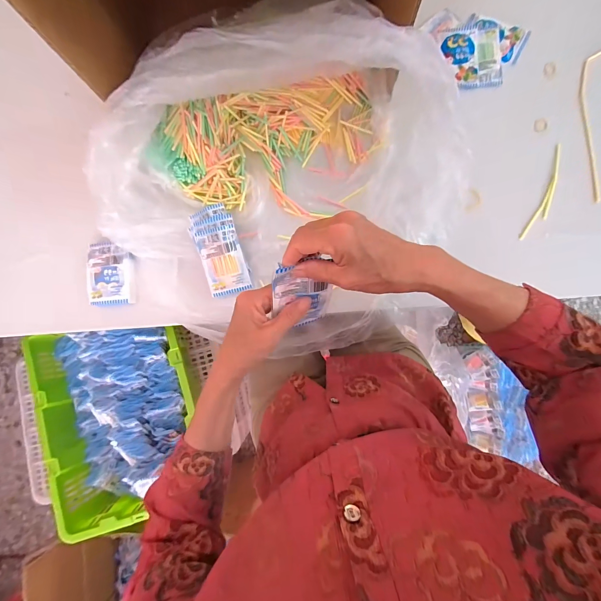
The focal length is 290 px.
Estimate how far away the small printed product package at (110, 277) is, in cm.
47.6
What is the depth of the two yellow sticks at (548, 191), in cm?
46.8
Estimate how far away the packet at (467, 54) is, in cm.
49.6
